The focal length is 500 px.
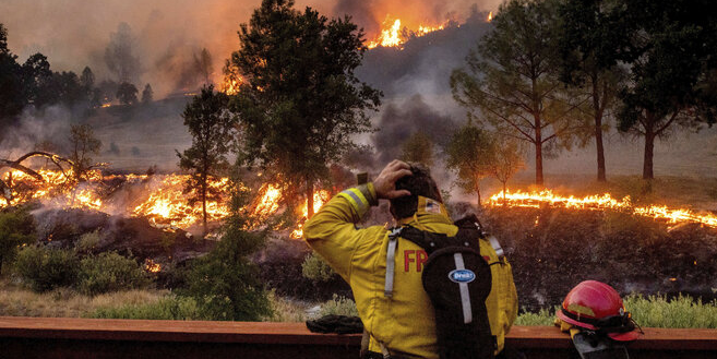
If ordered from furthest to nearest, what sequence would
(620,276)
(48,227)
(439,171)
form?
1. (439,171)
2. (48,227)
3. (620,276)

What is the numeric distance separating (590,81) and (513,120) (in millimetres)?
5709

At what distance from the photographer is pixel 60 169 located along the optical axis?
3984 centimetres

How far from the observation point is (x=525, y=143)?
39.5 m

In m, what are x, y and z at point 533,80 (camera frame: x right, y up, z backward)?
(12.06, 6.92, -34.85)

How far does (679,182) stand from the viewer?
3955 cm

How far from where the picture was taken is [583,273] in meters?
20.8

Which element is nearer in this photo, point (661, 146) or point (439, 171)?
point (439, 171)

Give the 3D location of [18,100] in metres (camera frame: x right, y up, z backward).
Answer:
(-47.17, 10.87, -65.98)

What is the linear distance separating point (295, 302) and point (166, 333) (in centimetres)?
1608

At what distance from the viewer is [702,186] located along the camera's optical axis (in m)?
38.0

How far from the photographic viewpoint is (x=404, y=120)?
76.2 meters

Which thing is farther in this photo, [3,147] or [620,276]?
[3,147]

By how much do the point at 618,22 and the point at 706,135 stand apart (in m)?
70.5

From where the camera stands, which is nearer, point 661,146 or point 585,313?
point 585,313

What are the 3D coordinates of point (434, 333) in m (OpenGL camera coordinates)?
(0.34, -0.70, -2.31)

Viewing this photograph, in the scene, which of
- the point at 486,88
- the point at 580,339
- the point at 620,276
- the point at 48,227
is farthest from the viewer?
the point at 486,88

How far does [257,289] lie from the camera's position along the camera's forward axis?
12.1 meters

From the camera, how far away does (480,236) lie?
257 centimetres

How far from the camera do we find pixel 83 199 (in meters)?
37.9

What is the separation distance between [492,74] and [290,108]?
16044 millimetres

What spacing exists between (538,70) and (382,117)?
4438 cm

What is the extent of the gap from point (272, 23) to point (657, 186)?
88.3ft
